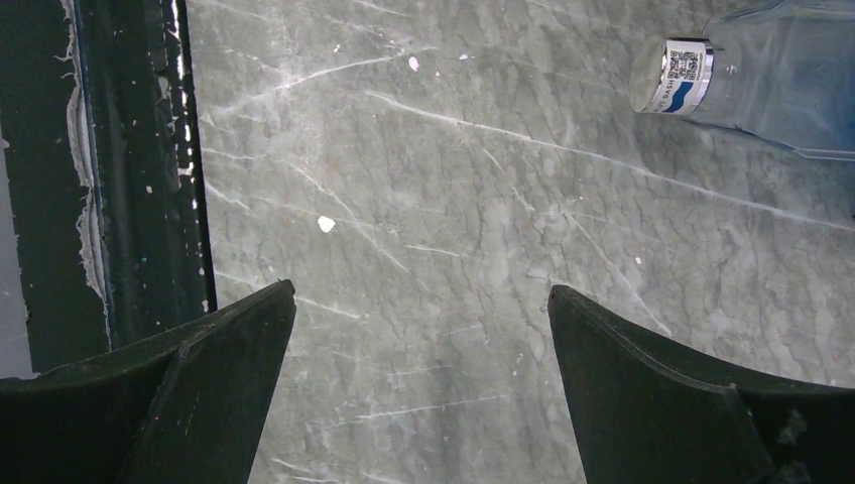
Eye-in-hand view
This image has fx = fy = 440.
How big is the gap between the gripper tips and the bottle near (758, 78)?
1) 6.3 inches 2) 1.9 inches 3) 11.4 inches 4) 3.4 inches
1
